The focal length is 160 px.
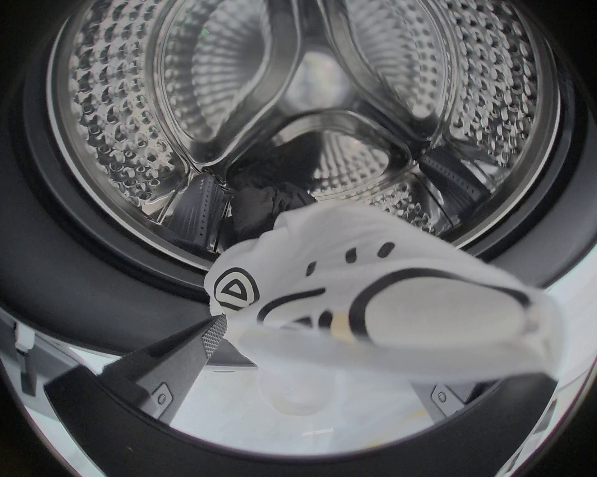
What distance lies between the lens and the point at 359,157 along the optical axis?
217 millimetres

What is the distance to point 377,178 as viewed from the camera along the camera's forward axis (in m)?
0.244

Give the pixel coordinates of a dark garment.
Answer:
[268, 199]

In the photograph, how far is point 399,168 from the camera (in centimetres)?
22.5

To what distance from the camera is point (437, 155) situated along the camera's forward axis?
19.1 cm

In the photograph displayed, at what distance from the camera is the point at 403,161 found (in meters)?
0.214

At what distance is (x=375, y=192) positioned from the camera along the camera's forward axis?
0.263 metres

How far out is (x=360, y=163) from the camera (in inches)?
8.89

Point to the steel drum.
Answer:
(112, 124)
